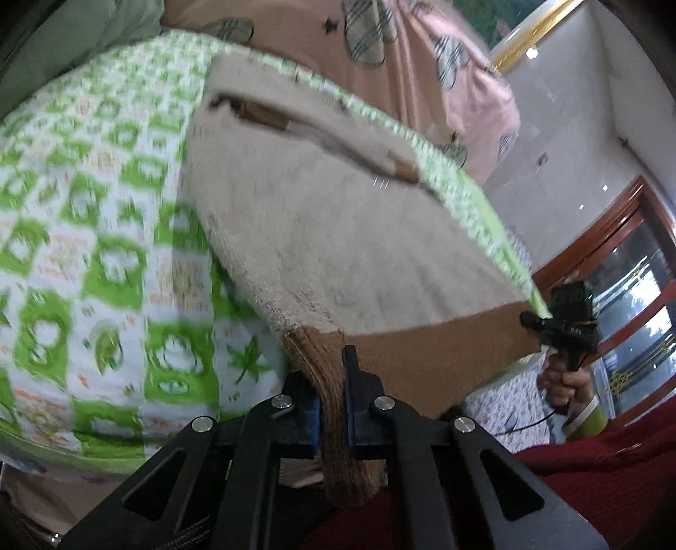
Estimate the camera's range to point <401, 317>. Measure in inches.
Relative to the camera, point <401, 317> sits at a depth of 9.5 inches.
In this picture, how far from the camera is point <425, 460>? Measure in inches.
Along the camera's viewing axis, point <425, 460> is 2.0 inches out.
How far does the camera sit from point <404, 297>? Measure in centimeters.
Along the camera's viewing axis, point <404, 297> is 26.2 centimeters out.
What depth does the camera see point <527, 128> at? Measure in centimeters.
Point <527, 128> has a depth from the camera of 101.8 centimeters.
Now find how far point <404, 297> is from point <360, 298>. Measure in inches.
Point <360, 298> and point <404, 297> sit about 2.4 inches from each other.
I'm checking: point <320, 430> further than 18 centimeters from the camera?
No
